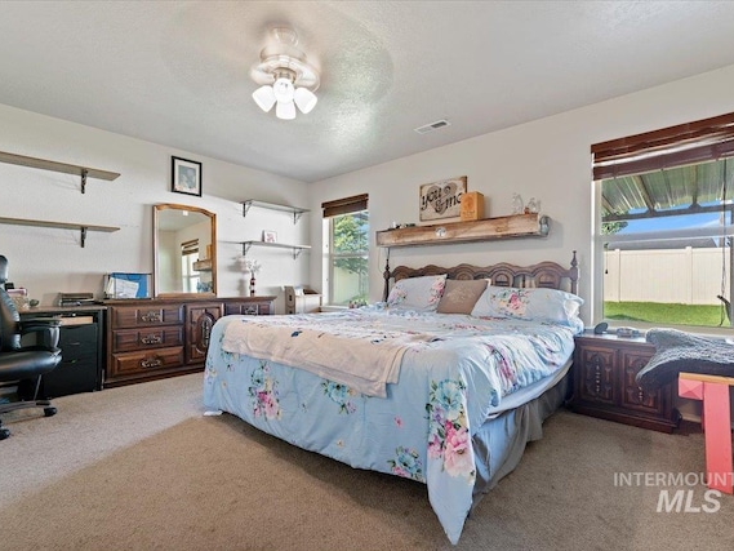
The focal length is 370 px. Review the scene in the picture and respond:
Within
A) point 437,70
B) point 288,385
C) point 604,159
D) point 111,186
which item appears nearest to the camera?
point 288,385

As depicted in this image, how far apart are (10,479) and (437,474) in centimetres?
209

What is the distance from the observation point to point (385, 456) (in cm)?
168

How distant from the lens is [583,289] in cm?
321

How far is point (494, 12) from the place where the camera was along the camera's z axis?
6.73 feet

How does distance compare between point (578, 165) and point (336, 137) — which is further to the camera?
point (336, 137)

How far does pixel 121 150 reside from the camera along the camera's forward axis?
3803 mm

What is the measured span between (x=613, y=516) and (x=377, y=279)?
347cm

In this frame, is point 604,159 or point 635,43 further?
point 604,159

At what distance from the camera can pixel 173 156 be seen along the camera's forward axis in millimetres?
4169

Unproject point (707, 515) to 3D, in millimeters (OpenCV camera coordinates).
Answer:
(1443, 1017, 1596)

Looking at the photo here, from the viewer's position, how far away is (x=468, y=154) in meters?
3.94

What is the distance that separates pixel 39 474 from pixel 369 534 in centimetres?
174

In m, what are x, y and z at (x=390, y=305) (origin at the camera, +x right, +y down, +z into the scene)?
(0.24, 0.31, 3.87)

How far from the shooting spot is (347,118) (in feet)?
11.1

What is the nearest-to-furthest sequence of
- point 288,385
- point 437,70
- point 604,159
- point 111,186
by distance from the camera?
point 288,385, point 437,70, point 604,159, point 111,186

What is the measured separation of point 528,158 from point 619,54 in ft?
3.72

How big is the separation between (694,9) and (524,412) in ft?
7.81

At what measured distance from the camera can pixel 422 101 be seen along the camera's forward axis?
3.08 meters

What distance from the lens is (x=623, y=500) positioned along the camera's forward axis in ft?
5.54

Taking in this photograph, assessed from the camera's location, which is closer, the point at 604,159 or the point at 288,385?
the point at 288,385

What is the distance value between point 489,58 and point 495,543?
8.86 ft

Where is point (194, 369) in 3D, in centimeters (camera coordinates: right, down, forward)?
(-187, 102, 397)
